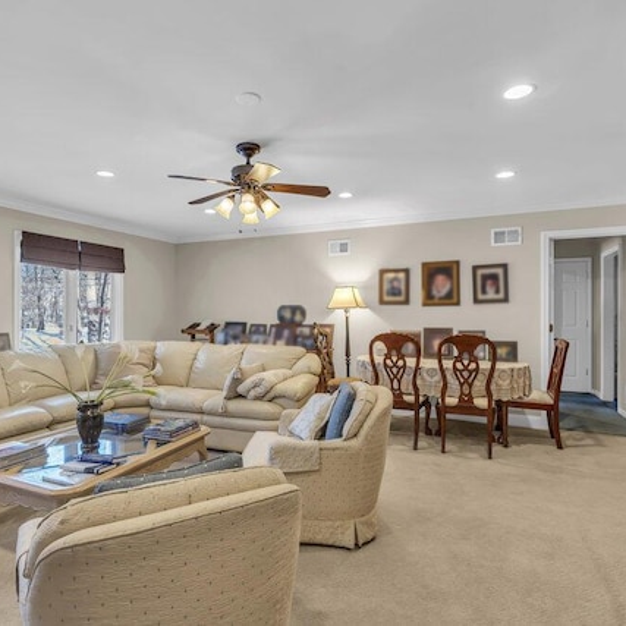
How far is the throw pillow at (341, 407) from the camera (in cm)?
257.8
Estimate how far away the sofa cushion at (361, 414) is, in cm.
252.1
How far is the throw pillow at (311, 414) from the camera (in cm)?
269.7
